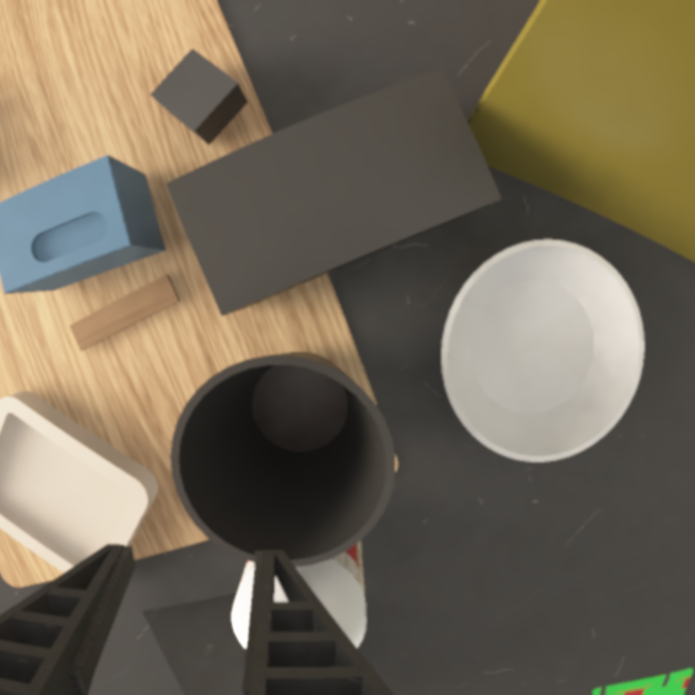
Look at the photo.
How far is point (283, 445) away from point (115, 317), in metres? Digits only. 0.108
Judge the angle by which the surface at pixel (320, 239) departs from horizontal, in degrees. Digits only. 0
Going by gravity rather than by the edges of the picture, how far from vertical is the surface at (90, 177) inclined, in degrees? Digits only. 90
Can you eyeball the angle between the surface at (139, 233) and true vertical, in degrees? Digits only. 0
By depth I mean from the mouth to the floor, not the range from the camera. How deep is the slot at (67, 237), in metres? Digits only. 0.003
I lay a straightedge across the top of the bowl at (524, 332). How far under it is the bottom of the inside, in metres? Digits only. 0.021
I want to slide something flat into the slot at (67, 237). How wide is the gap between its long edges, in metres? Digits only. 0.014
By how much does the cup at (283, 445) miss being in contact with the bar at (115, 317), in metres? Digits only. 0.052
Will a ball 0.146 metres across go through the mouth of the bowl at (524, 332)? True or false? False.
